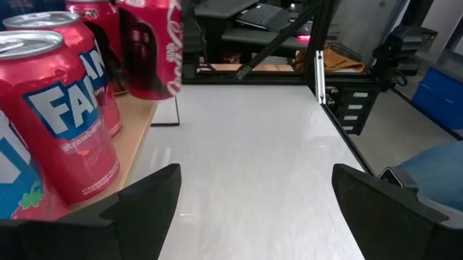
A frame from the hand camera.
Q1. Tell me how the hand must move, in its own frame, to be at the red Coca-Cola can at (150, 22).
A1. 9.0 centimeters left, 7.8 centimeters up and 14.6 centimeters forward

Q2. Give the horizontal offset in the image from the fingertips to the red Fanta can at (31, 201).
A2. 11.4 centimeters left

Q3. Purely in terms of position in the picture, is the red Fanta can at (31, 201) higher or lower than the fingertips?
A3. lower

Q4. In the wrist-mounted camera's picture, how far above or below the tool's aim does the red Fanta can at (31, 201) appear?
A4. 1.9 centimeters down

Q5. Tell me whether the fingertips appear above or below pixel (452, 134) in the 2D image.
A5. below

